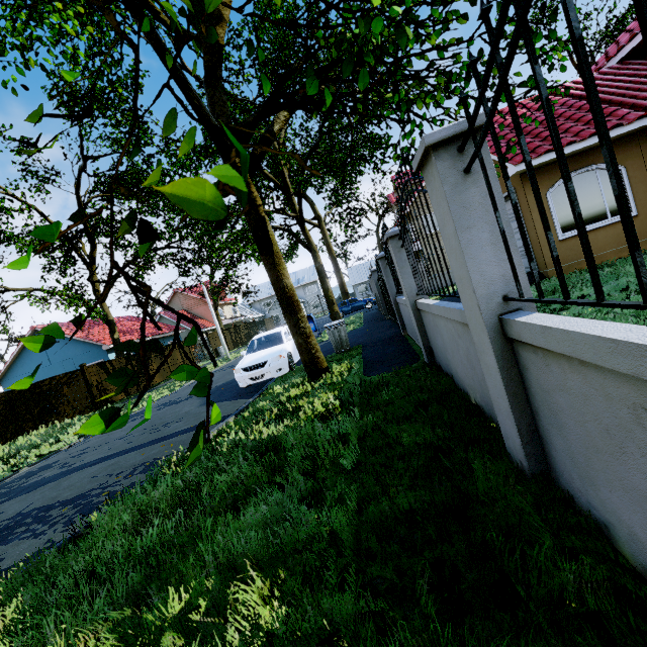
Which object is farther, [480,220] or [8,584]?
[8,584]

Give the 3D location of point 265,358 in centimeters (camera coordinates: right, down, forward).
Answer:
(-171, 102, 950)

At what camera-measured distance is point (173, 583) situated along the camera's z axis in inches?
91.7

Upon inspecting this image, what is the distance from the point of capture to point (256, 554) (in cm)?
234

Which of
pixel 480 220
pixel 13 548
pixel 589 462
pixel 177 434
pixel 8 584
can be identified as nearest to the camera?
pixel 589 462

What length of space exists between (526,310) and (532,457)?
1044 mm

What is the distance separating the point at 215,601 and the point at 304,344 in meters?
5.22

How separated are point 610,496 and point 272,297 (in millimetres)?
61216

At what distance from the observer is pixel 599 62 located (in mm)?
12461

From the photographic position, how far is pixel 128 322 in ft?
104

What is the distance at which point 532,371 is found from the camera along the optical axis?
6.68 feet

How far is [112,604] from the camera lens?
7.96ft

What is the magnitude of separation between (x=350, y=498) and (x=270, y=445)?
1.64m

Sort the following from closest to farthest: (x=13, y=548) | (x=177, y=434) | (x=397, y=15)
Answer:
(x=397, y=15)
(x=13, y=548)
(x=177, y=434)

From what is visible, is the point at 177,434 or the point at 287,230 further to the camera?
the point at 287,230

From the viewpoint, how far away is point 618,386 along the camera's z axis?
1.30m

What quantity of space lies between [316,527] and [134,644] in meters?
1.25

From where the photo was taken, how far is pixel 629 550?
1.60 meters

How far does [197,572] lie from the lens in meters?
2.38

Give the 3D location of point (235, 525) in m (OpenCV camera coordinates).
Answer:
(-0.74, 1.68, 2.69)

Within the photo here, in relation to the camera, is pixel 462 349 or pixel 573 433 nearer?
pixel 573 433

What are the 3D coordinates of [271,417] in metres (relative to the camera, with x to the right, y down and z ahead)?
(-0.84, 1.51, 5.21)

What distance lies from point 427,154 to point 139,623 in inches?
155
